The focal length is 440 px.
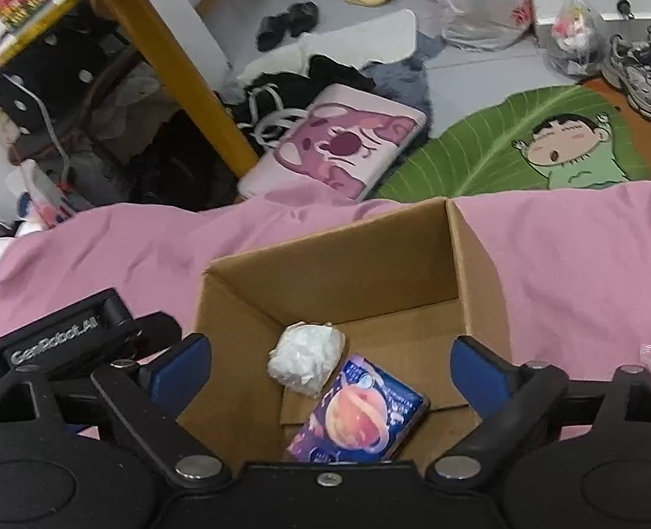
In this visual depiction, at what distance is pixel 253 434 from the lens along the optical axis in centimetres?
25.4

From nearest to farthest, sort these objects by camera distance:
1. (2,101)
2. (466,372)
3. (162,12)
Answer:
(466,372), (2,101), (162,12)

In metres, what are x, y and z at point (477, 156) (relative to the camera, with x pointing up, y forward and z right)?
(0.233, 0.901, 0.332)

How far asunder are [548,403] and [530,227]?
0.762 feet

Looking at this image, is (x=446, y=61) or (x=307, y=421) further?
(x=446, y=61)

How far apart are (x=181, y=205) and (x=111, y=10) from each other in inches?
20.69

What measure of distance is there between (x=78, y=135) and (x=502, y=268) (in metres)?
1.127

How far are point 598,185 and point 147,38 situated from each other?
927mm

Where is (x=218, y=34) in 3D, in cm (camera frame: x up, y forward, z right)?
(111.7, 189.9, -53.0)

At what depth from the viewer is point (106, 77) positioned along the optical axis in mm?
1007

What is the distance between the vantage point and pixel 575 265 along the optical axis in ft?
0.831

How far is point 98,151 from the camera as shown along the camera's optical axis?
1060 mm

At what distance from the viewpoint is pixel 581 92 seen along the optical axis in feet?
2.833

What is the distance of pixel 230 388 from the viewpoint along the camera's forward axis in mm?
248

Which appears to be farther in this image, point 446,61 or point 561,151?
point 446,61

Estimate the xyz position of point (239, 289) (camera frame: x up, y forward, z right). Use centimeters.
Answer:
(-1.6, 27.4, -5.4)

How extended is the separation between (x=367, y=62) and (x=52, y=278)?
1097 millimetres

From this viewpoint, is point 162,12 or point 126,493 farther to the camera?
point 162,12

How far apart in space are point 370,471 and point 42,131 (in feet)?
4.254

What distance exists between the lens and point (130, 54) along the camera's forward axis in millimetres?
1089

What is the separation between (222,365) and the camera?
0.812ft

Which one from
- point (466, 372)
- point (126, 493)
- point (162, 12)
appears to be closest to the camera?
point (126, 493)

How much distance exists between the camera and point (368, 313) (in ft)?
0.958
